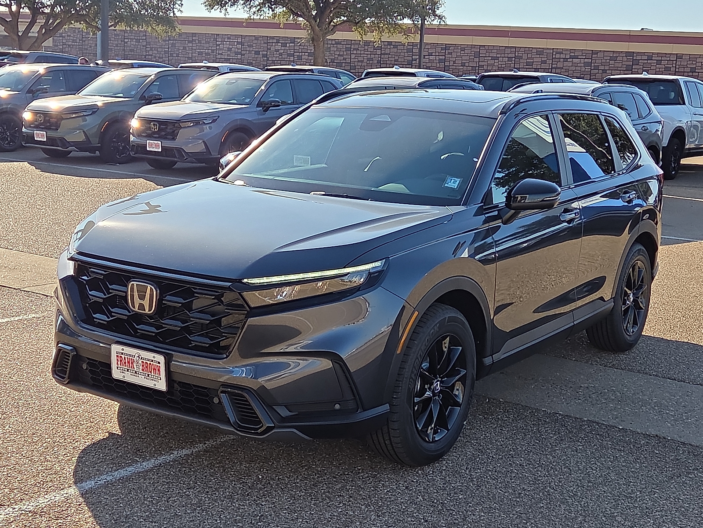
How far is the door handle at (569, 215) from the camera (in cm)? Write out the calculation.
Edge pixels: (559, 216), (580, 216)
Actual size ~ 11.3 cm
Apparent size = 580 - 559 = 21 px
Focal length ~ 1060 px
Distance = focal length * actual size / apparent size = 1060 * 11.3 / 21 = 570.4 cm
